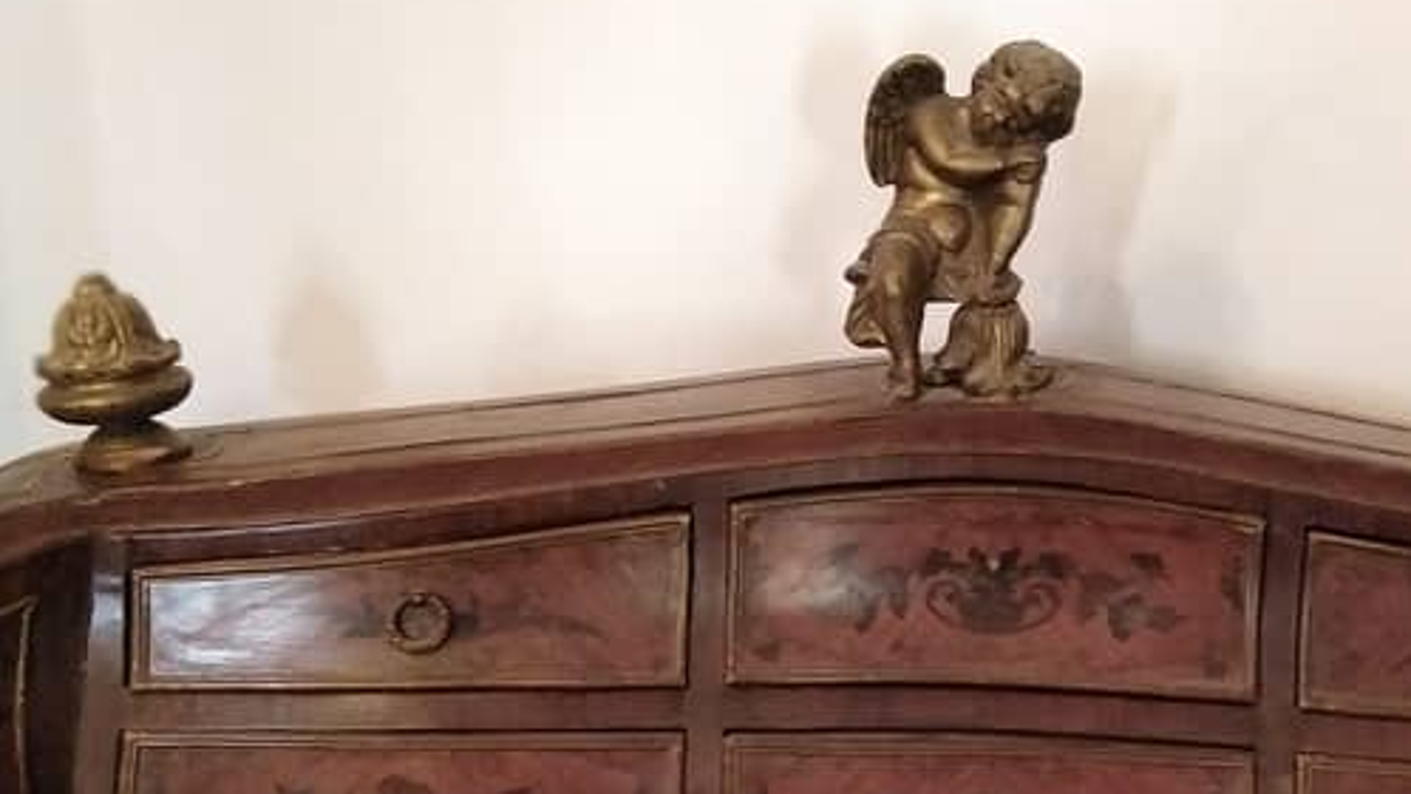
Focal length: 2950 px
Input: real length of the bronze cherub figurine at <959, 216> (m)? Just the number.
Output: 0.124
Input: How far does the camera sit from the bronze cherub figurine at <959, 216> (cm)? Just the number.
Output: 103.9
